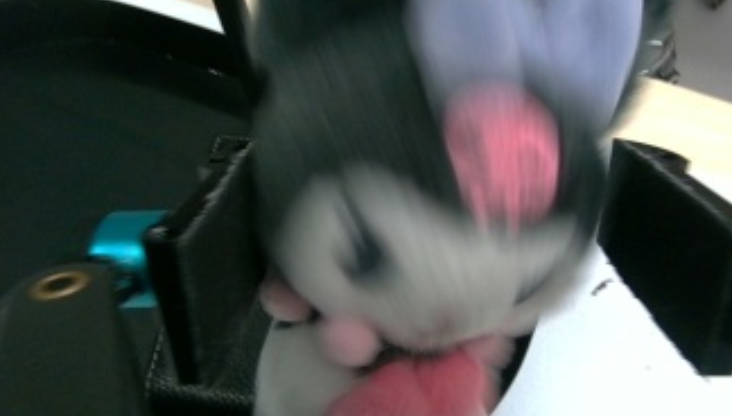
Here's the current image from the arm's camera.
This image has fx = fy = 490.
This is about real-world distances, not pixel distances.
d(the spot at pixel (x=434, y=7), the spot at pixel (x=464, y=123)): 1.9 centimeters
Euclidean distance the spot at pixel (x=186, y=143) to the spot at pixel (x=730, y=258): 21.7 centimeters
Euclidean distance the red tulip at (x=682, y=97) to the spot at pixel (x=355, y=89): not in the image
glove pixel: no glove in this image
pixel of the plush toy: (x=428, y=236)
